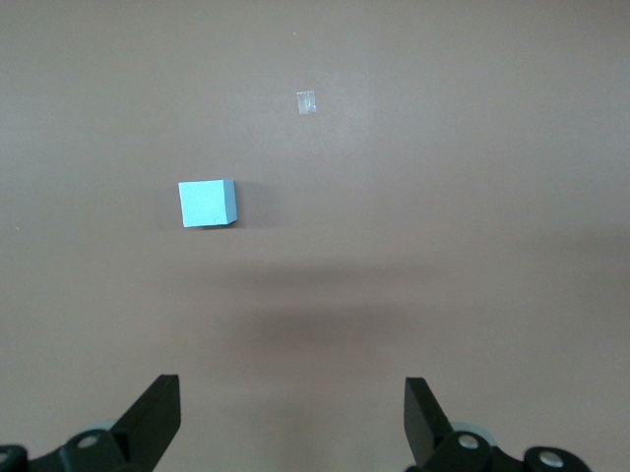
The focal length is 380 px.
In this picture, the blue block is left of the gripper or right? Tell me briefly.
Should be left.

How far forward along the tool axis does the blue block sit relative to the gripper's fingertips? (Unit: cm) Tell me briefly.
35.3 cm more.

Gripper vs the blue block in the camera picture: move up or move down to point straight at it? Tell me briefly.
Nudge it up.

